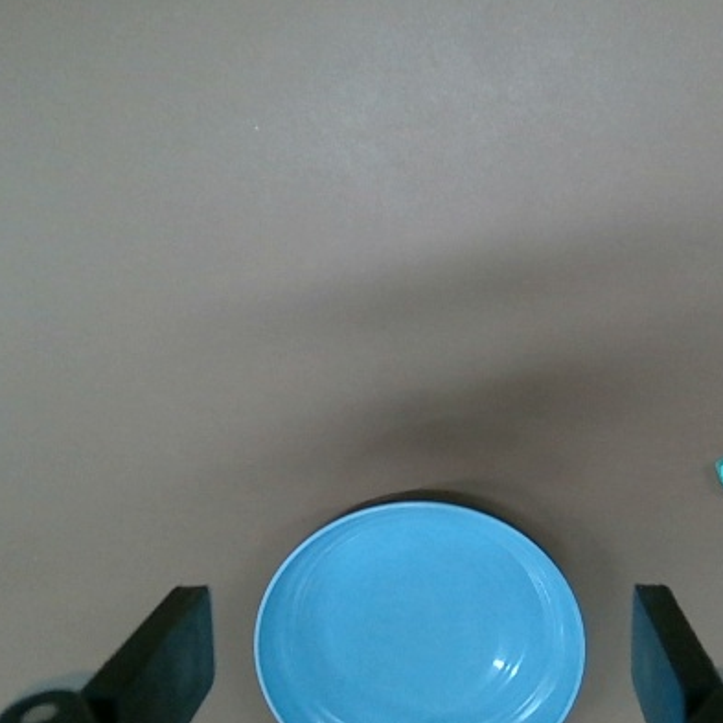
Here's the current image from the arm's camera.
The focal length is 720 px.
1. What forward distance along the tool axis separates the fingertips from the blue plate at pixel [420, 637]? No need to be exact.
27 cm
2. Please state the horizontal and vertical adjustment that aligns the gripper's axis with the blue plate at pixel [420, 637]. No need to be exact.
2 cm to the left, 15 cm down
